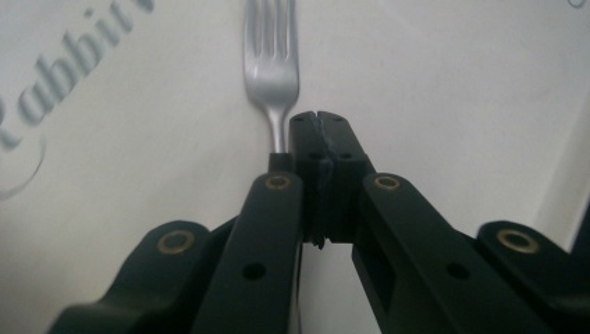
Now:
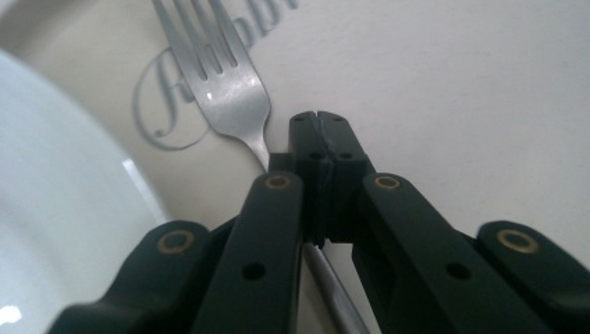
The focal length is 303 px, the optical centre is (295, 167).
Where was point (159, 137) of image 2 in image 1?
out of view
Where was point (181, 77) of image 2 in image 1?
out of view
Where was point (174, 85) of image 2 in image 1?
out of view
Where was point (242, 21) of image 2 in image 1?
[62, 63]
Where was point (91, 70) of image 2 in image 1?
out of view
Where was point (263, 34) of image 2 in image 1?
[86, 72]
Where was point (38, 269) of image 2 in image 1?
out of view
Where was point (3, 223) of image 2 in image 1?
out of view
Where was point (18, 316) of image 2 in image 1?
out of view
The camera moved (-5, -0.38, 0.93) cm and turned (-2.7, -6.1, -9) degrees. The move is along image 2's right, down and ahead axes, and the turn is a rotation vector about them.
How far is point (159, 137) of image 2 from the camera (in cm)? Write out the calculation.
Match in image 1: out of view, so can't triangulate
Depth by eye: about 10.6 cm
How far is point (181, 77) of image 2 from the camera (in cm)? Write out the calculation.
Match in image 1: out of view, so can't triangulate
Depth by eye: about 10.9 cm
